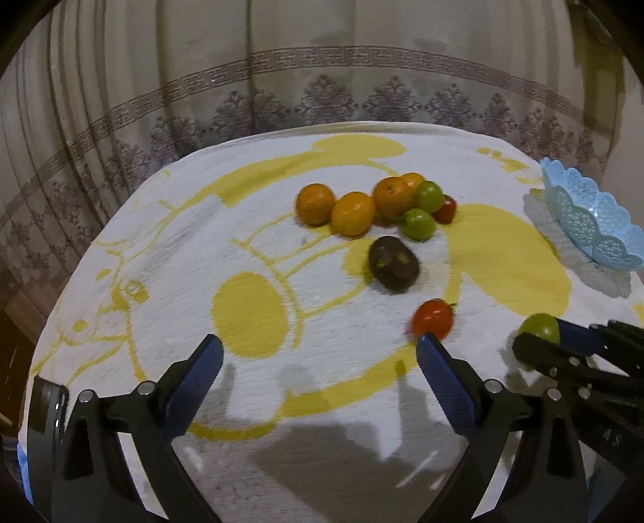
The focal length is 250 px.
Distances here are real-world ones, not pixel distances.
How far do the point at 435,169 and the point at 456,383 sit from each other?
303 mm

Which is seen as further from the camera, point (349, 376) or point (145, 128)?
point (145, 128)

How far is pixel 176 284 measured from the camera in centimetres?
18.3

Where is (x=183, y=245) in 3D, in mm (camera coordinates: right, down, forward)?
(-133, -19, 218)

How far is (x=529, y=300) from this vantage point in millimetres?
146

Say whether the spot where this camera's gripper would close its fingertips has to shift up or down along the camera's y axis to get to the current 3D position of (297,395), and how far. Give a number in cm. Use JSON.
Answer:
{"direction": "down", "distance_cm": 3.9}

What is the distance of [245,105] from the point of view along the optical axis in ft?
1.43

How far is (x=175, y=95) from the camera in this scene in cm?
37.2

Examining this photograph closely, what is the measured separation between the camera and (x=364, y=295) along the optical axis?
171mm

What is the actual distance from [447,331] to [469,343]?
2.7cm

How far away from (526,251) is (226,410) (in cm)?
28.1

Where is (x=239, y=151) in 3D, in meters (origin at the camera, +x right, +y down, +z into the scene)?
(-0.137, -0.194, 0.379)

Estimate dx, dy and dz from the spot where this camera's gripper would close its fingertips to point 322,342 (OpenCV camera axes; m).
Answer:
(0.002, 0.013, 0.018)

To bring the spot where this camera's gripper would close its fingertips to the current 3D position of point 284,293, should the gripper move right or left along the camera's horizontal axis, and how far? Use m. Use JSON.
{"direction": "left", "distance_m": 0.024}

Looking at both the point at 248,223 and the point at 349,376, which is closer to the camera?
the point at 349,376

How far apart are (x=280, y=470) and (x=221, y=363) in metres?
0.07

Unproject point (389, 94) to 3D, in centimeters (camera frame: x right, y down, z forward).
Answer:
(15.4, -37.2, 43.1)

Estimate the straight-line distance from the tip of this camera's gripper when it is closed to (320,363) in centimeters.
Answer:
2.5

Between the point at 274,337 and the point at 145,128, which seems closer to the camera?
the point at 274,337

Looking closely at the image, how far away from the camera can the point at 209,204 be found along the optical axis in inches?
10.16

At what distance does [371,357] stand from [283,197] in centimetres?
19.5

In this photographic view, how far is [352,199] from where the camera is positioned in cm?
20.6

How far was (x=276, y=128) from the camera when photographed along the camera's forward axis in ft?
1.56

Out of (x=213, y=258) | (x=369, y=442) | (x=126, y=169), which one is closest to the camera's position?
(x=369, y=442)

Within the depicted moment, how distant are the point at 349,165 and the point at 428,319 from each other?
0.24 meters

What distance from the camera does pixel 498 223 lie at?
0.21m

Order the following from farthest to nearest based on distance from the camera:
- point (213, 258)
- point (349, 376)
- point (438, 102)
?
point (438, 102), point (213, 258), point (349, 376)
